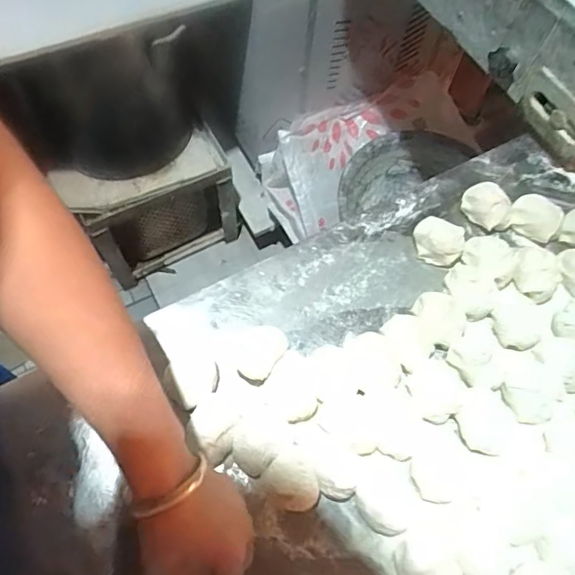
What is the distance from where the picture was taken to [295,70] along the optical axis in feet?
3.388

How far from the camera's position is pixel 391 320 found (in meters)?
0.493

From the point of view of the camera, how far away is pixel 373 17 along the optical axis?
1.020 meters

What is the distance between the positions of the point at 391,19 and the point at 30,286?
0.971 meters

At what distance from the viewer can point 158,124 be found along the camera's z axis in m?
0.964

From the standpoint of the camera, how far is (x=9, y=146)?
0.275 meters

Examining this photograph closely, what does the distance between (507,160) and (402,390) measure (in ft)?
1.052

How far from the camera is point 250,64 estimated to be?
3.367ft

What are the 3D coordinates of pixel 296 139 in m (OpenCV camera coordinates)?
(0.020, -0.318, 1.070)

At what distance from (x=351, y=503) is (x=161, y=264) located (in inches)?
40.14

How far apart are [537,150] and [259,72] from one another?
0.630 meters

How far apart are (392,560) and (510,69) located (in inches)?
21.90

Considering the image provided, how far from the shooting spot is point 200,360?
468 mm

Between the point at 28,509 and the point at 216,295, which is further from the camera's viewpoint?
the point at 216,295

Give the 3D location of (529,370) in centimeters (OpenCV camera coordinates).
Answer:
(22.5, 7.7, 46.3)

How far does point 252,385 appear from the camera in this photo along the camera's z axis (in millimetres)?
456

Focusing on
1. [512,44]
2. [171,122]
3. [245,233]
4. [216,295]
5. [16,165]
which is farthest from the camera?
[245,233]

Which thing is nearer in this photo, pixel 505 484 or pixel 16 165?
pixel 16 165

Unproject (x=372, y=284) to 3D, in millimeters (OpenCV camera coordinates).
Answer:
(90, -3, 527)

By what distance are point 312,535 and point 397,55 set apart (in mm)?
1064

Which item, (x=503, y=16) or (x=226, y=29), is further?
(x=226, y=29)

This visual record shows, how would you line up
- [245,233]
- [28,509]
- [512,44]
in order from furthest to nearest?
[245,233], [512,44], [28,509]

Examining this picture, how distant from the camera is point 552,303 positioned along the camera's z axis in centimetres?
52.3
